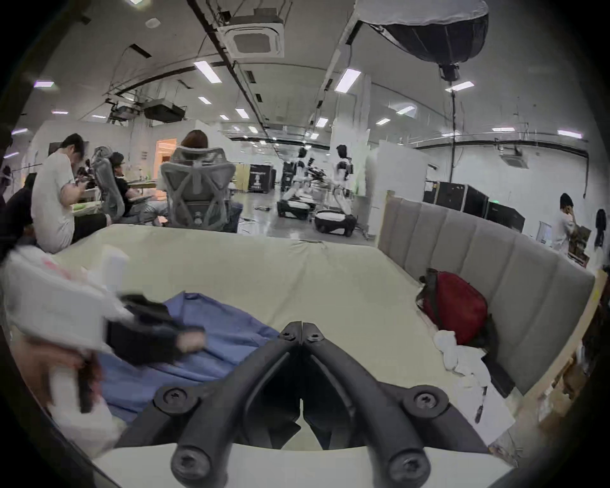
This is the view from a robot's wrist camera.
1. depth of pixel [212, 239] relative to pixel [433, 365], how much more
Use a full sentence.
Taking pixel [433, 365] as the reference, pixel [212, 239] is farther away by 0.60 m.
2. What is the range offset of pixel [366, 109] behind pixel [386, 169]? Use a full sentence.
Seen from the camera, pixel [366, 109] lies further off than pixel [386, 169] by about 1.97 m.
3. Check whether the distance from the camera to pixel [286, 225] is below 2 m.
no
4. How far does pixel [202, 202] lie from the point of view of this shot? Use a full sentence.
As far as I can tell, pixel [202, 202] is 1.15 m from the camera.
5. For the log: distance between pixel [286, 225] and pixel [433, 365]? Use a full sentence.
The distance of pixel [286, 225] from pixel [433, 365] is about 3.11 m.
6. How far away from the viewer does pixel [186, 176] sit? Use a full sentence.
Seen from the camera, pixel [186, 176] lies at a depth of 0.93 m.
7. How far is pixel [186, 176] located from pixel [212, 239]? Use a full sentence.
Between pixel [186, 176] and pixel [212, 239], the distance is 0.46 m.
